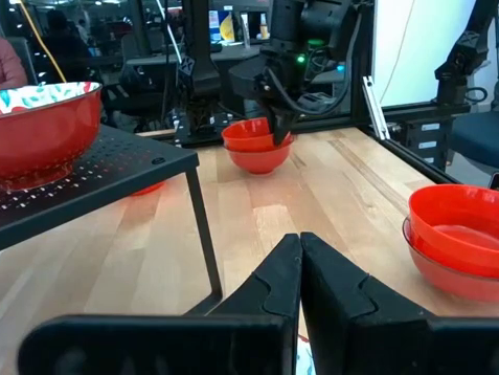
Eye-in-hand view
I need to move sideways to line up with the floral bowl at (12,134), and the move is 0.16 m left.
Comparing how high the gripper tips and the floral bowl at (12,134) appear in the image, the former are lower.
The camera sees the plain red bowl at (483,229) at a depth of 0.34 m.
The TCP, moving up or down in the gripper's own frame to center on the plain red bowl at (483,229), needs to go 0.10 m down.
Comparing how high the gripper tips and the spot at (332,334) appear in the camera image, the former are higher.
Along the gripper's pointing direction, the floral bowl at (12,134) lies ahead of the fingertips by 0.09 m.
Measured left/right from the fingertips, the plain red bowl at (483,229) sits 0.20 m right.
